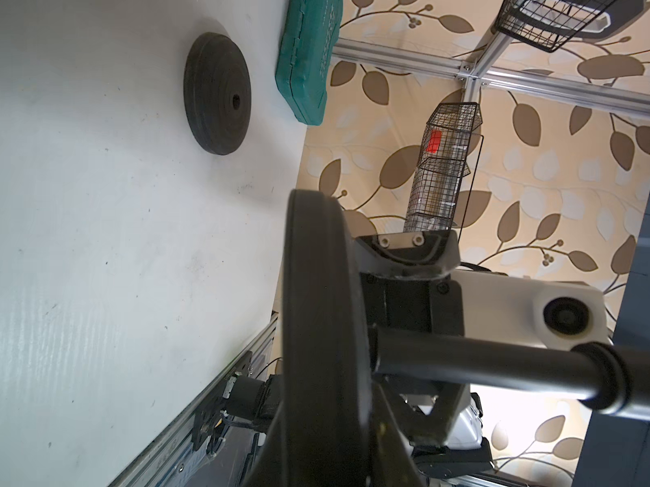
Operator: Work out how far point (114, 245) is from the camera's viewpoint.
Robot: Somewhere near 217 mm.
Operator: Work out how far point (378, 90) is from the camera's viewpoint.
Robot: Somewhere near 758 mm.
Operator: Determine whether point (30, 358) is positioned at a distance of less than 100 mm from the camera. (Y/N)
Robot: N
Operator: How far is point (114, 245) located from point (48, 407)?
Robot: Approximately 109 mm.
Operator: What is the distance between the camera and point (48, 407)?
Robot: About 193 mm from the camera.
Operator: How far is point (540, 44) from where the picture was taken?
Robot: Its depth is about 360 mm.
